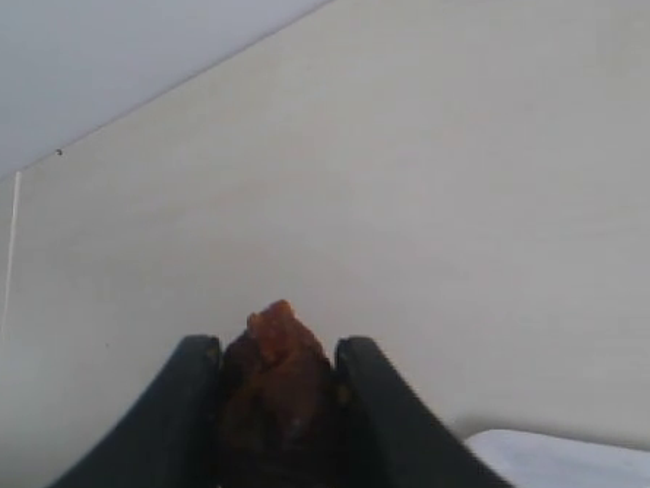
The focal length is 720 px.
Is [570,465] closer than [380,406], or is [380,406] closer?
[380,406]

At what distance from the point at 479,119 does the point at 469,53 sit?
0.032m

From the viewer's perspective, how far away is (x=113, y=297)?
0.566 m

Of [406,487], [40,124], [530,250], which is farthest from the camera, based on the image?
[40,124]

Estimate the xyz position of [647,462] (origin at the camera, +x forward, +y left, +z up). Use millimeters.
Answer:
(245, -102, -69)

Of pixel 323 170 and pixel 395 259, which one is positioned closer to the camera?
pixel 395 259

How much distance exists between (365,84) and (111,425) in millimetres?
332

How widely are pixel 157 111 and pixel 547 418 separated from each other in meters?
0.380

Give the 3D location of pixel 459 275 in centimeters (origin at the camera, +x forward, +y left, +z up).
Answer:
(31.9, -5.8, -1.3)

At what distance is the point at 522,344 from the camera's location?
0.294 m

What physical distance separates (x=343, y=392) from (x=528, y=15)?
0.246 metres

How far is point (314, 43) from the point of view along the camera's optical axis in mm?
411

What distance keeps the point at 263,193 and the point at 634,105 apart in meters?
0.219

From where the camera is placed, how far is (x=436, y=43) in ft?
1.125

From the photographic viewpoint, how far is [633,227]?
26.5 cm

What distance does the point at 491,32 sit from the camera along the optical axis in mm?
318

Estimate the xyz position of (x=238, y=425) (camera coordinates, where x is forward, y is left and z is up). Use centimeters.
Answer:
(10.5, 1.2, -2.6)

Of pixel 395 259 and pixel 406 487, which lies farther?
pixel 395 259

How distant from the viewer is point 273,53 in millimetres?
437

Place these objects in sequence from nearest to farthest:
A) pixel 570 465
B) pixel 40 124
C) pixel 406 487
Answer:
pixel 406 487, pixel 570 465, pixel 40 124

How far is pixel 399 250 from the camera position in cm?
34.5

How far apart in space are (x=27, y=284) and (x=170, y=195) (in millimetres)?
295

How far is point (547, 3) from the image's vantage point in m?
0.298
